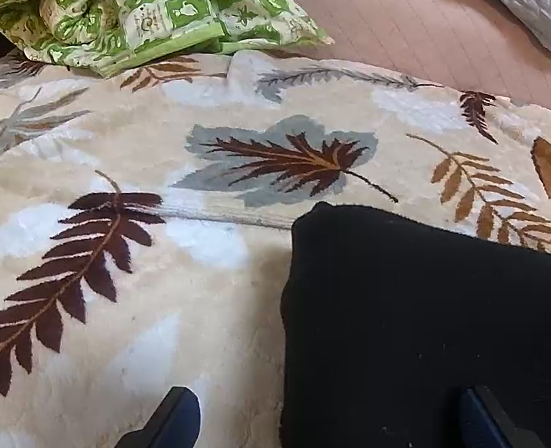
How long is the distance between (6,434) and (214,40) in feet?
1.35

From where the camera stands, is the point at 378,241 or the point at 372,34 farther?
the point at 372,34

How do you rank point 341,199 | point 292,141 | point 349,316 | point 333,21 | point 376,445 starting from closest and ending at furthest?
point 376,445
point 349,316
point 341,199
point 292,141
point 333,21

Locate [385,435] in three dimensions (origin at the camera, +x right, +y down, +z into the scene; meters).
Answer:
(0.029, 0.057, 0.093)

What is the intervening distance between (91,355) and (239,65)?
12.54 inches

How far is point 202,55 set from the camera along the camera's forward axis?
0.41 metres

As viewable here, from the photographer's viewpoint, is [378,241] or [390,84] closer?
[378,241]

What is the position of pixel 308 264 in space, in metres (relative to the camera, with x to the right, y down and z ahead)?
(0.011, 0.014, 0.139)

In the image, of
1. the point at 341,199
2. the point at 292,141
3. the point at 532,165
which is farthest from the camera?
the point at 532,165

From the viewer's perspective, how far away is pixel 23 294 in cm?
16.9

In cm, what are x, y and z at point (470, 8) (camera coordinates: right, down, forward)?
(26.0, -32.0, 45.6)

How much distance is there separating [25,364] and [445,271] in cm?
17.9

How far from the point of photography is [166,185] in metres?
0.24

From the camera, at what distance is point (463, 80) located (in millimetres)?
503

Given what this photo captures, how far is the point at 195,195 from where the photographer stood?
0.23 meters

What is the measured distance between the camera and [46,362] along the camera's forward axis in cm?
14.5

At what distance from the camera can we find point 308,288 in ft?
0.43

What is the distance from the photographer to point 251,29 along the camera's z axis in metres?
0.41

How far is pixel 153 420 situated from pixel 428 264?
104mm

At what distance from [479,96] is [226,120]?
1.236ft

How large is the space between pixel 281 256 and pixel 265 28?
31.3cm

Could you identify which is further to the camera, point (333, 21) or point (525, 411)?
point (333, 21)

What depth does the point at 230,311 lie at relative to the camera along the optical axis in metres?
0.18
